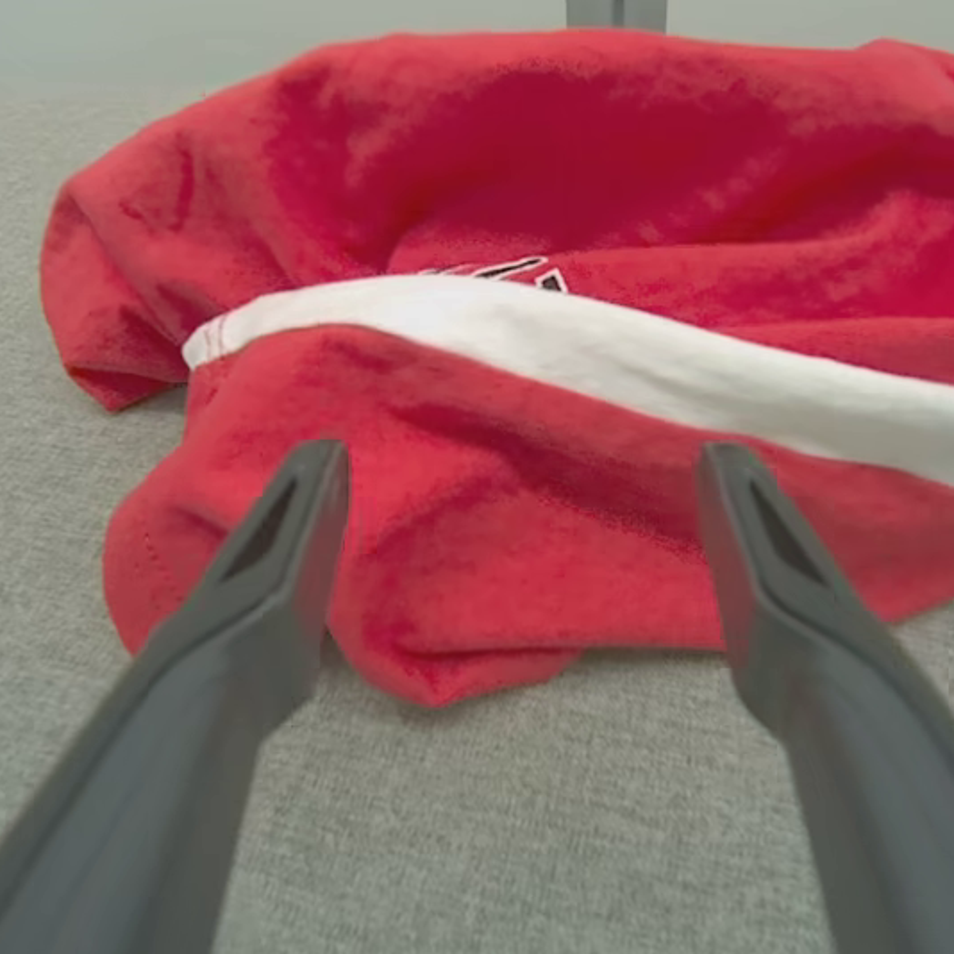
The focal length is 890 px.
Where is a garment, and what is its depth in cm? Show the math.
Location: (772, 184)
Edges: (563, 33), (679, 647)
Apparent size = sqrt((679 - 563)^2 + (647 - 33)^2) = 625 px
Actual size ≈ 11.2 cm
Depth = focal length * actual size / apparent size = 890 * 11.2 / 625 = 15.9 cm
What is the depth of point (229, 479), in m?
0.153
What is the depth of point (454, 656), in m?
0.164
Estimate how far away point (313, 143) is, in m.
0.175
